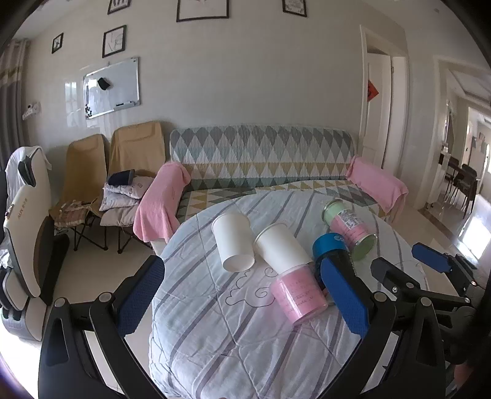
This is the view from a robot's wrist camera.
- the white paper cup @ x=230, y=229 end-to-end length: 103 mm
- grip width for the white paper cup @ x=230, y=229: 61 mm
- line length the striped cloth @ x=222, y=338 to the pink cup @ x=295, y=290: 115 mm
